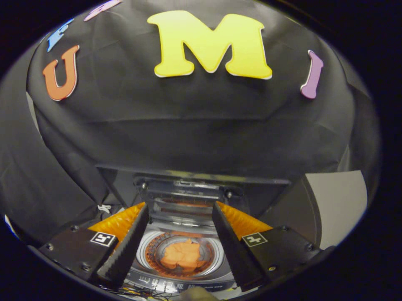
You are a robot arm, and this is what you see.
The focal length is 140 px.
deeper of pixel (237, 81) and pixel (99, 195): Pixel (99, 195).
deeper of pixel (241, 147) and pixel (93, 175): Pixel (93, 175).
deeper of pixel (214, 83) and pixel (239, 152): Pixel (239, 152).
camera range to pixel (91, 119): 41.7 cm.
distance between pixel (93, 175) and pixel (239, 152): 87.9 cm.
